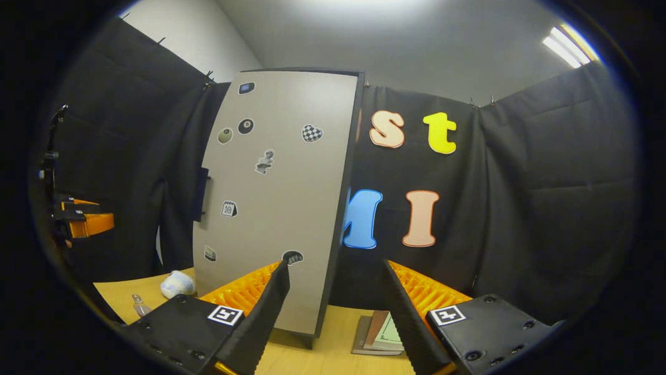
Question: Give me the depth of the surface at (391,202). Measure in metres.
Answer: 0.863

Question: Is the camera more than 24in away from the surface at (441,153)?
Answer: Yes.

